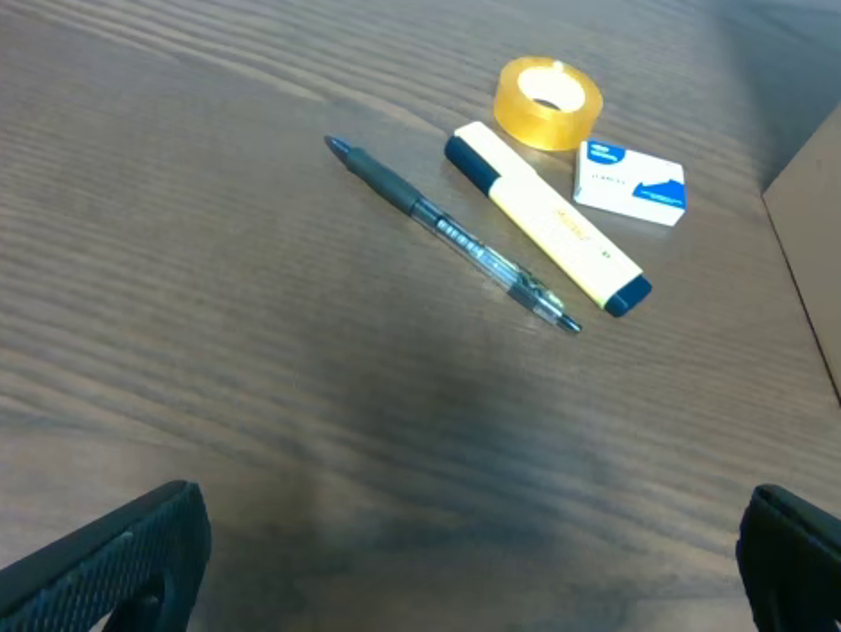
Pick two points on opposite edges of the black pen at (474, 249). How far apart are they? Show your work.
Physical span ≈ 14.4 cm
Opposite edges: (329, 136), (579, 330)
Apparent span = √((579 − 329)² + (330 − 136)²) = 316 px
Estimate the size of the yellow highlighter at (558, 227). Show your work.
Physical span ≈ 11.6 cm
Opposite edges: (457, 129), (637, 304)
Apparent span = √((637 − 457)² + (304 − 129)²) = 251 px
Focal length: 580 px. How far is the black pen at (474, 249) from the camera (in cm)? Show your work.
Depth = focal length × physical span / apparent span = 580 × 14.4 / 316 = 26.4 cm
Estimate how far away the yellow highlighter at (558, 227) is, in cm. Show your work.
Depth = focal length × physical span / apparent span = 580 × 11.6 / 251 = 26.8 cm
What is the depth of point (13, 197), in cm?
22.2
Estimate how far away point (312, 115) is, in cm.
28.1
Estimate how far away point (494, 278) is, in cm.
24.8
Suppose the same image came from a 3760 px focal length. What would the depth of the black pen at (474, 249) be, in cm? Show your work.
Depth = focal length × physical span / apparent span = 3760 × 14.4 / 316 = 171.3 cm
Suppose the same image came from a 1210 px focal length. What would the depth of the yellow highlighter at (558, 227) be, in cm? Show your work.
Depth = focal length × physical span / apparent span = 1210 × 11.6 / 251 = 55.9 cm
